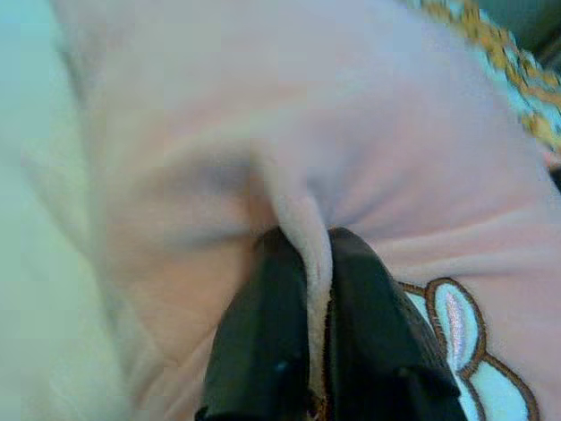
Checking the surface at 272,162 against the surface at 429,339, the one with less depth is the surface at 429,339.
In camera coordinates, the surface at 162,182 has a depth of 10.2 cm.
The surface at 537,329 and the surface at 162,182 sit about 11.3 cm from each other.
Taking depth into account, the surface at 191,253 and the surface at 277,188 are 3.3 cm apart.
The distance from the camera to the surface at 191,253 is 10.1 cm.
